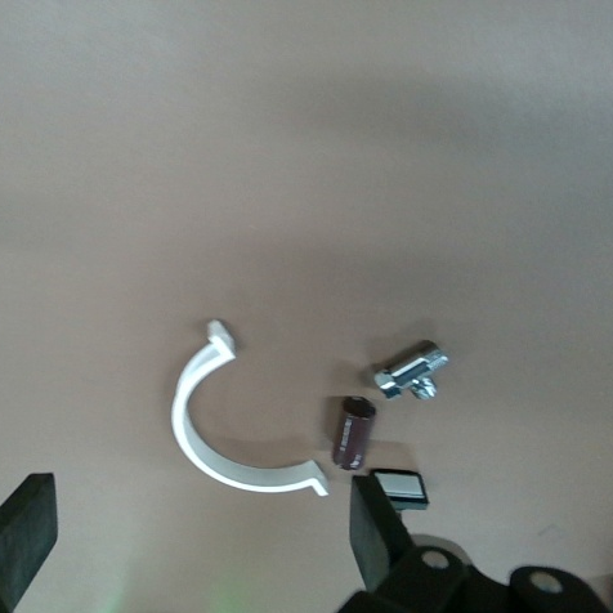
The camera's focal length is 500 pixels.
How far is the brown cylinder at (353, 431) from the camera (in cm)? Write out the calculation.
Actual size: about 6.8 cm
Opposite edges: (346, 469), (361, 396)
Apparent size = sqrt((361 - 346)^2 + (469 - 396)^2) = 75 px
Depth = focal length * actual size / apparent size = 500 * 6.8 / 75 = 45.3 cm
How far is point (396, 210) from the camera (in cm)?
36.2
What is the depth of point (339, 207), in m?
0.36
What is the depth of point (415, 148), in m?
0.34
